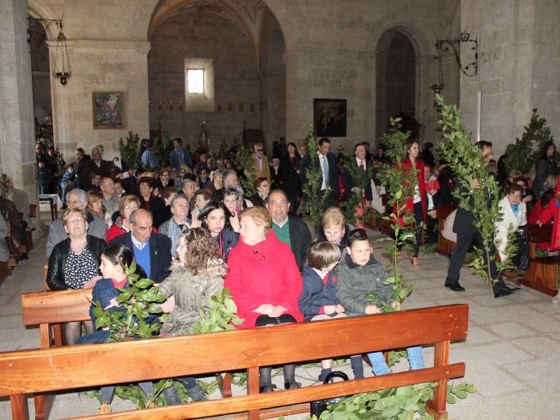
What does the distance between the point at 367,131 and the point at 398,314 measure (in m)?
14.6

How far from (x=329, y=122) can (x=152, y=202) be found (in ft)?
35.1

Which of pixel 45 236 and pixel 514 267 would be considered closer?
pixel 514 267

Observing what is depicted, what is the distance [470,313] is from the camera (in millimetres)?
5454

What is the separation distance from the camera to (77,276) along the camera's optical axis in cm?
439

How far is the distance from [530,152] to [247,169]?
562 cm

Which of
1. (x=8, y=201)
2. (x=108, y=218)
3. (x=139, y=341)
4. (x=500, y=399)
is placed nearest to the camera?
(x=139, y=341)

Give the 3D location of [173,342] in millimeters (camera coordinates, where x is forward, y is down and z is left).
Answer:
(2553, 660, 531)

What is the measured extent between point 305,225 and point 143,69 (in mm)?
11912

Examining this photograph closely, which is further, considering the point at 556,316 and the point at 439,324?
the point at 556,316

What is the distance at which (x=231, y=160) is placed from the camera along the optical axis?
13552 mm

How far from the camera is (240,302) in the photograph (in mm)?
3684

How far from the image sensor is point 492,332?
4899 millimetres

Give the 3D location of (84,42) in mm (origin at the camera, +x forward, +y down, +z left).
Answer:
(14759, -4806, 5607)

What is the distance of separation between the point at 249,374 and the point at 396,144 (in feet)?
17.4

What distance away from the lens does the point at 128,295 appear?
2906mm

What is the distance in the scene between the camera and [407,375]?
2936 mm

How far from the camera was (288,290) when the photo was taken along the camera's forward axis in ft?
12.4

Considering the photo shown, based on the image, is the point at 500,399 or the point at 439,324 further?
the point at 500,399

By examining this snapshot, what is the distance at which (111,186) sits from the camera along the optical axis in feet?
23.6

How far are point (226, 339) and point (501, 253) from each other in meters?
4.77

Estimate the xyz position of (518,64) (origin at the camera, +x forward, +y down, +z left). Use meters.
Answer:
(9.92, -2.84, -4.65)

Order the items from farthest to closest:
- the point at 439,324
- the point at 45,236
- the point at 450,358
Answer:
1. the point at 45,236
2. the point at 450,358
3. the point at 439,324
